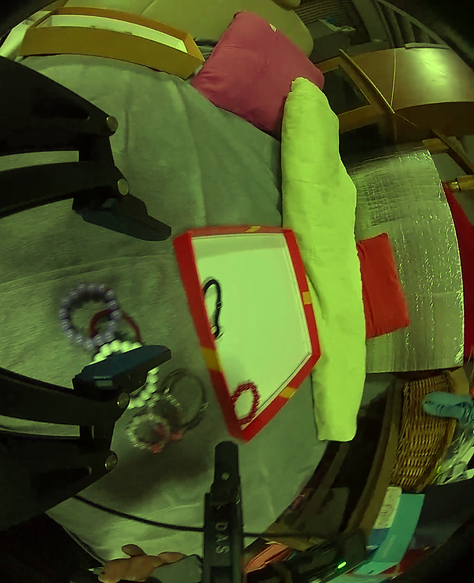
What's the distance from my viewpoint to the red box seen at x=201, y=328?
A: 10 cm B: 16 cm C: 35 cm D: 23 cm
D
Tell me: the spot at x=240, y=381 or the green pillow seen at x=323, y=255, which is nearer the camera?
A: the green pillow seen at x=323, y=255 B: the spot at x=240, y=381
B
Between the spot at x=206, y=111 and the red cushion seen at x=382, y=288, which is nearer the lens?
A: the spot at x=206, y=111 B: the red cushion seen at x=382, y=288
A
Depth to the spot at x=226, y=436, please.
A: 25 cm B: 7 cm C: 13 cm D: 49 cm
A
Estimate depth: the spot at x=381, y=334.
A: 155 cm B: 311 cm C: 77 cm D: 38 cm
C
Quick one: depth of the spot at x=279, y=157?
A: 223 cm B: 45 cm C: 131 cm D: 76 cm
B
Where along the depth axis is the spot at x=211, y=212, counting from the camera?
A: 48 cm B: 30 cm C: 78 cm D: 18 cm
B
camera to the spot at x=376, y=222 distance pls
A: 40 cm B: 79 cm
B
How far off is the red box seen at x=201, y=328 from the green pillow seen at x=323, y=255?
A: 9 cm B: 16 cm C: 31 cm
C
